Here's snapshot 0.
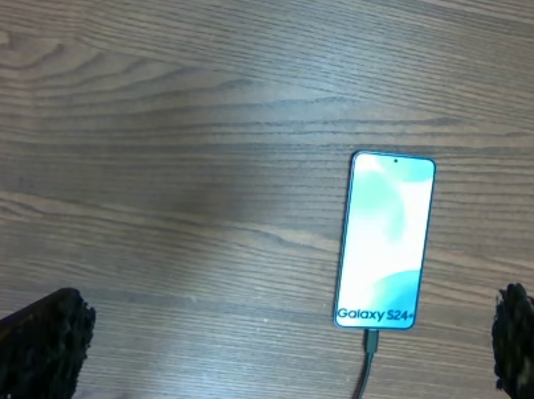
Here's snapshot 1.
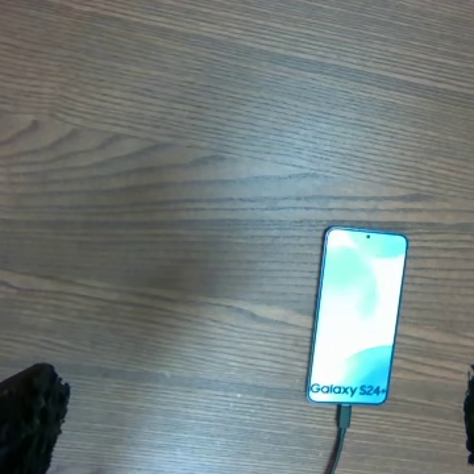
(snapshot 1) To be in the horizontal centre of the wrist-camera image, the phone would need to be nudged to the left.
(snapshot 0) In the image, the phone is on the right.
